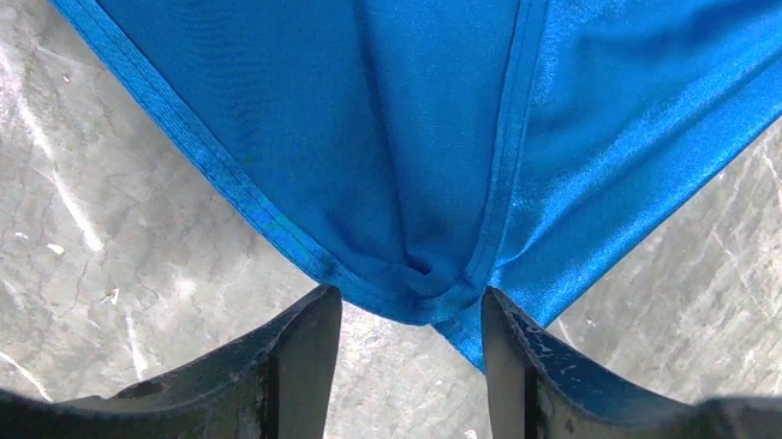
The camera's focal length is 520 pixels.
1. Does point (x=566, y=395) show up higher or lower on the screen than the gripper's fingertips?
Lower.
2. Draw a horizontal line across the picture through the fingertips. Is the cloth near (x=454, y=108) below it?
No.
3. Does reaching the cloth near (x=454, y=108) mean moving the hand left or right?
Right.
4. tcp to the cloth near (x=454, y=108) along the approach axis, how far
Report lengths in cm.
About 4.4 cm.
